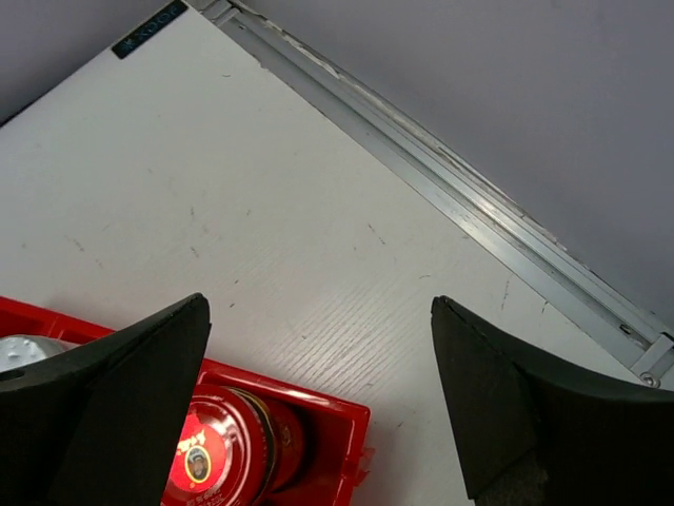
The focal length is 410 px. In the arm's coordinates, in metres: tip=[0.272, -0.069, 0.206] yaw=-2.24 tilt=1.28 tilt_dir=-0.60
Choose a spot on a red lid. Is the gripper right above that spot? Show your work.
Red lid: pixel (223, 458)
Going straight down, the gripper lands at: (381, 371)
Error right in the picture ~ -0.058 m
Error up in the picture ~ -0.055 m
Picture right, in the arm's axes = (cos(yaw), sin(yaw)) = (cos(-2.24), sin(-2.24)) = (-0.620, -0.784)
Picture up, in the arm's axes = (-sin(yaw), cos(yaw)) = (0.784, -0.620)
Move = error right * picture right + error up * picture up = -0.058 * (-0.620, -0.784) + (-0.055) * (0.784, -0.620) = (-0.007, 0.080) m
New position = tip + move = (0.272, -0.069) + (-0.007, 0.080) = (0.265, 0.011) m
Length of the move = sqrt((-0.007)**2 + 0.080**2) = 0.080 m
Lined up (within 0.02 m)? 0.080 >= 0.02, so no
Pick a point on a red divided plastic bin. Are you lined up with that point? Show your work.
Red divided plastic bin: pixel (323, 474)
Going straight down, the gripper lands at: (381, 371)
Error right in the picture ~ -0.044 m
Error up in the picture ~ -0.074 m
Picture right, in the arm's axes = (cos(yaw), sin(yaw)) = (cos(-2.24), sin(-2.24)) = (-0.620, -0.784)
Picture up, in the arm's axes = (-sin(yaw), cos(yaw)) = (0.784, -0.620)
Move = error right * picture right + error up * picture up = -0.044 * (-0.620, -0.784) + (-0.074) * (0.784, -0.620) = (-0.031, 0.080) m
New position = tip + move = (0.272, -0.069) + (-0.031, 0.080) = (0.241, 0.011) m
Length of the move = sqrt((-0.031)**2 + 0.080**2) = 0.086 m
Lined up (within 0.02 m)? 0.086 >= 0.02, so no
